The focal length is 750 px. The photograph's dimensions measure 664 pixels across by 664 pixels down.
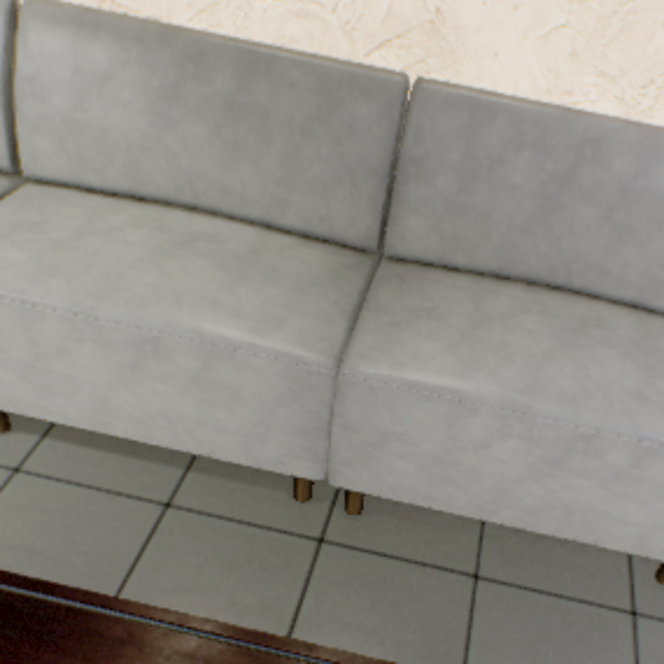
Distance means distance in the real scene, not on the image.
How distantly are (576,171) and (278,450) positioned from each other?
1.21 metres

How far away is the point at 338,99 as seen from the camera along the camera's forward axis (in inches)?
94.7

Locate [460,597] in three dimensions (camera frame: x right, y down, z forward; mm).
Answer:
(389, 807, 2125)

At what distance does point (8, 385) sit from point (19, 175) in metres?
0.78

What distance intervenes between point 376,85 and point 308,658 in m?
1.70

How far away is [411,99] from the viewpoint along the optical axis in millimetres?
2374

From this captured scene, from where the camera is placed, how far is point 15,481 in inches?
94.1

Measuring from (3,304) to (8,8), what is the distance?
37.9 inches

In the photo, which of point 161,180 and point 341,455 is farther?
point 161,180

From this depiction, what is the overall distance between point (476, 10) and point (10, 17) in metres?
1.41

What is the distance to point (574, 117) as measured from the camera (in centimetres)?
230

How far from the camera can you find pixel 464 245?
7.90 feet

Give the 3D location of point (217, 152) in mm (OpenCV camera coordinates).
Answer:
(-339, -521, 2488)

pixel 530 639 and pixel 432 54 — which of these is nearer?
pixel 530 639

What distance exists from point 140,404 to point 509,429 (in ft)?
3.52

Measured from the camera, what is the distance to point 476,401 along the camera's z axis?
1.98 meters

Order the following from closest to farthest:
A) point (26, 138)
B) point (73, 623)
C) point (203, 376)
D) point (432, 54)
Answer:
1. point (73, 623)
2. point (203, 376)
3. point (432, 54)
4. point (26, 138)

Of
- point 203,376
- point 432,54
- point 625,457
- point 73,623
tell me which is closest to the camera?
point 73,623

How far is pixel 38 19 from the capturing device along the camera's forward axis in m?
2.55

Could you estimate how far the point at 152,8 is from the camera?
2.61 meters

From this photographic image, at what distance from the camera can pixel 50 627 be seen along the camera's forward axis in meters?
1.38

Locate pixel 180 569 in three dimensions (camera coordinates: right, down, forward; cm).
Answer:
(-44, 71, 214)

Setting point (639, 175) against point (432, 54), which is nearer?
point (639, 175)
